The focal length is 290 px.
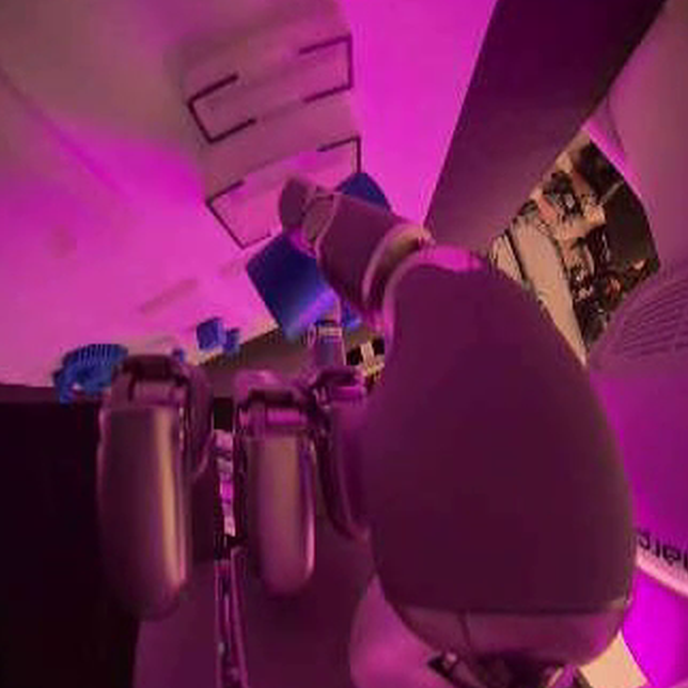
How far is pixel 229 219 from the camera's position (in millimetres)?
123

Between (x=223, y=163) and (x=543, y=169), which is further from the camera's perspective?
(x=543, y=169)

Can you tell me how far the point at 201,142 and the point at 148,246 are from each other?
6.6 cm

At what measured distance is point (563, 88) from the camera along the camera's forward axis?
0.119 meters

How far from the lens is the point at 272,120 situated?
9.6cm

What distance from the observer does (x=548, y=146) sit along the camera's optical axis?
174 mm

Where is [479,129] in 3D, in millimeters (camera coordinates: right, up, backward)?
(82, 108, -145)

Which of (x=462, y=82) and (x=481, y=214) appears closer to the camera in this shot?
(x=462, y=82)

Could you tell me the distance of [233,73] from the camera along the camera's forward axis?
7.5 centimetres

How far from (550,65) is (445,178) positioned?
0.312 feet

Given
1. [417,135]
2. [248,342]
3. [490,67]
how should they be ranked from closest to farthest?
1. [490,67]
2. [417,135]
3. [248,342]

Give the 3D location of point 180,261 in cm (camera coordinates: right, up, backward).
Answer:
(-10.3, 4.1, -16.2)

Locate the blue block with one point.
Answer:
(300, 285)

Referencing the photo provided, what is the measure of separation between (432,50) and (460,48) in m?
0.015

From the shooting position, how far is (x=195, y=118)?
0.269 feet

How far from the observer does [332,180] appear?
0.429ft

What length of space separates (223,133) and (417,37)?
0.082 meters

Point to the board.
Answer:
(110, 195)

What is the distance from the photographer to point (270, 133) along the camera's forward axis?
0.100 m
